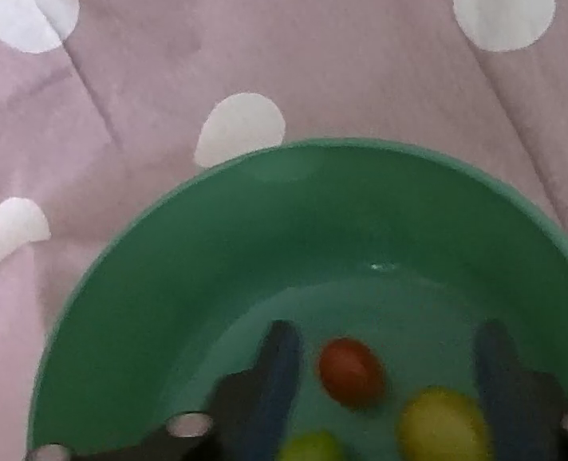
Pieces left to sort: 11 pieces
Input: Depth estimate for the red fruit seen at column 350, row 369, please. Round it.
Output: Depth: 19cm.
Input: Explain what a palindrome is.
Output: A palindrome is a word or phrase that reads the same forwards and backwards, such as "level".
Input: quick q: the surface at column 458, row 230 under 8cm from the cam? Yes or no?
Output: no
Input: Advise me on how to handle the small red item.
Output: Grip it gently and lift it slowly, since it is small and rounded and could be squashed or roll away.
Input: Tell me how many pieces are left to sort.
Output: There are 11 pieces left to sort.
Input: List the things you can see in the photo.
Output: A green bowl holding a small red item, a yellow item and a yellow-green item, a pink cloth with white dots, and dark gripper fingers.
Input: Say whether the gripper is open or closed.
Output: It is open.
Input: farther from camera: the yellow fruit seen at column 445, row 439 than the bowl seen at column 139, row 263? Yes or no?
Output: no
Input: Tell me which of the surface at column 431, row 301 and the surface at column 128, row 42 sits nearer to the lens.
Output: Should be the surface at column 431, row 301.
